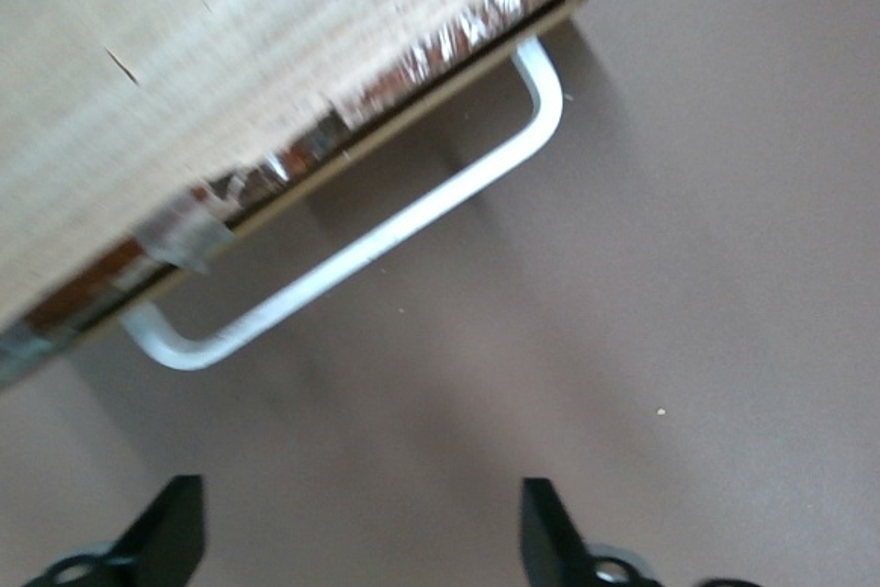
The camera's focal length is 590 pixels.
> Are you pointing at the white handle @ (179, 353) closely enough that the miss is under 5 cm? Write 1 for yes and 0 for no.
0
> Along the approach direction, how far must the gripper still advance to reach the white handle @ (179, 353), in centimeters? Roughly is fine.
Something like 4 cm.
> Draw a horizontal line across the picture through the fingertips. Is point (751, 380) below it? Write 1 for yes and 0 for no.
0.
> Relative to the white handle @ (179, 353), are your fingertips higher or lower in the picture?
In the picture, the fingertips appear lower than the white handle @ (179, 353).
